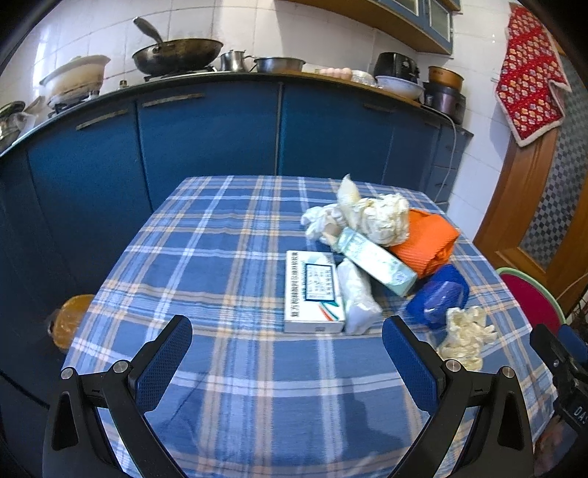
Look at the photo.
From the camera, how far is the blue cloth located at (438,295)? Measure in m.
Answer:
Depth: 0.172 meters.
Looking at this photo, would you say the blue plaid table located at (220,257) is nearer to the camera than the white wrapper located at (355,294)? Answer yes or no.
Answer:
no
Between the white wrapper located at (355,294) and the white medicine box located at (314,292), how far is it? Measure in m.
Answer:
0.036 meters or so.
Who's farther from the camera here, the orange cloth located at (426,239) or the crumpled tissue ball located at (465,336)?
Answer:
The orange cloth is deeper.
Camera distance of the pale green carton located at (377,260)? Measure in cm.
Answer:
Roughly 19.3 centimeters.
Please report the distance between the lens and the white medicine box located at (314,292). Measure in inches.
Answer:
Roughly 7.7 inches.
